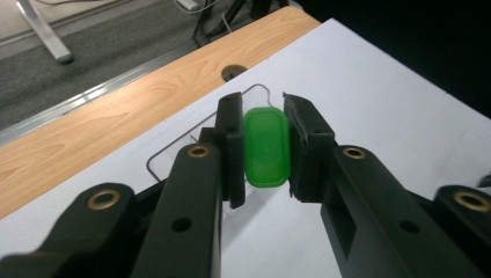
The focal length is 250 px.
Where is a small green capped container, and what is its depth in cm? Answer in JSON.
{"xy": [266, 148], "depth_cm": 9.4}
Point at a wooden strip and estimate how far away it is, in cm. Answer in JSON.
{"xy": [116, 122], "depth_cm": 33.2}
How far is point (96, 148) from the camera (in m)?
0.309
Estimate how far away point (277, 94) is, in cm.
36.9
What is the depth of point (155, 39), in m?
1.277
